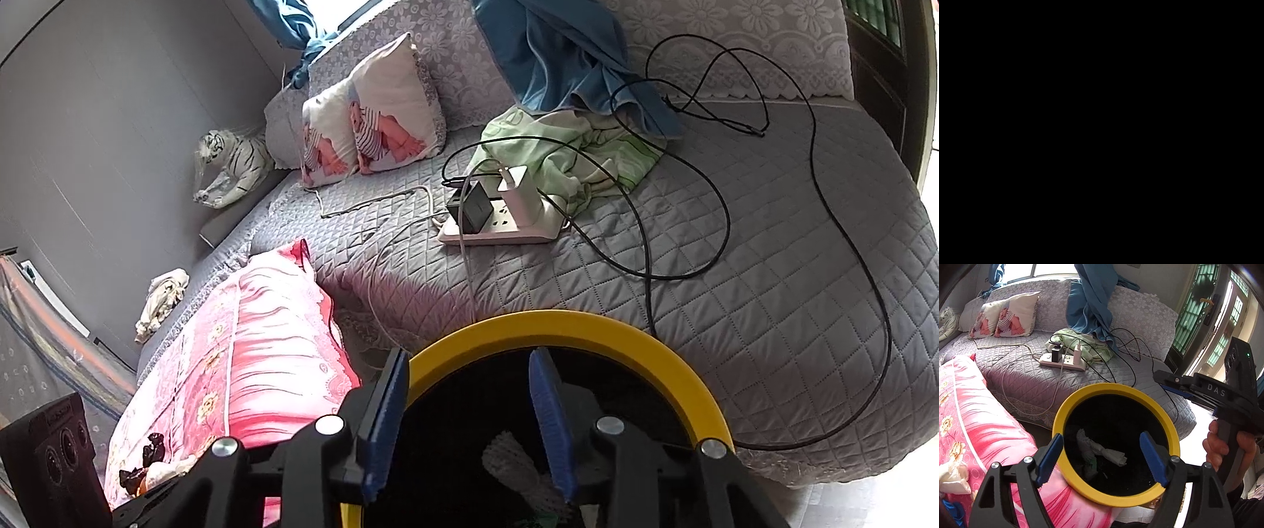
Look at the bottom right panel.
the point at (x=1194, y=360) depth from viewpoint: 28.7 inches
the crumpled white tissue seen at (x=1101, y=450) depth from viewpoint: 13.7 inches
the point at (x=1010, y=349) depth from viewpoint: 20.2 inches
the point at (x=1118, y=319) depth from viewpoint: 28.2 inches
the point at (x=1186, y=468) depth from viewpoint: 2.4 inches
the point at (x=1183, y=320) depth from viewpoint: 33.1 inches
